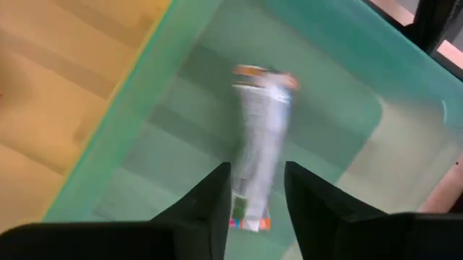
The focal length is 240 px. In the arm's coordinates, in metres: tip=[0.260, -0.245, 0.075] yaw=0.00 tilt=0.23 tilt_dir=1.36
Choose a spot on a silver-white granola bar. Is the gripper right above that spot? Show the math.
Silver-white granola bar: at (260, 123)
Where the gripper would land: (247, 147)
Error right in the image: about 0.009 m
Error up in the image: about 0.016 m
Image right, in the arm's axes = (cos(yaw), sin(yaw)) = (cos(0.00), sin(0.00)) = (1.000, 0.000)
Image up, in the arm's axes = (-sin(yaw), cos(yaw)) = (0.000, 1.000)
Move = error right * image right + error up * image up = 0.009 * (1.000, 0.000) + 0.016 * (0.000, 1.000) = (0.009, 0.016) m
Target = tip + move = (0.260, -0.245) + (0.009, 0.016) = (0.269, -0.229) m
Distance to move = sqrt(0.009^2 + 0.016^2) = 0.018 m
Lined up (within 0.02 m)? 0.018 < 0.02, so yes
